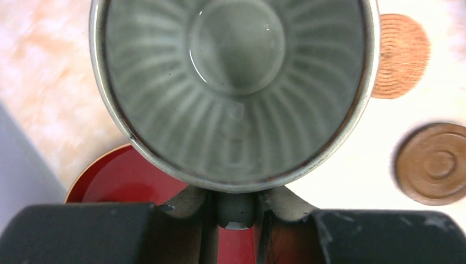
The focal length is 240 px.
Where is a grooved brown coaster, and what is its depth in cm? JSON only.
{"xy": [405, 54], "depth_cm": 28.2}
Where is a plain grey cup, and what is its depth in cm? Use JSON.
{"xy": [235, 78], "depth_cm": 12.4}
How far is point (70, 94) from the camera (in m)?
0.30
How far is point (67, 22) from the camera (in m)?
0.29
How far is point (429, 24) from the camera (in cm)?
27.9
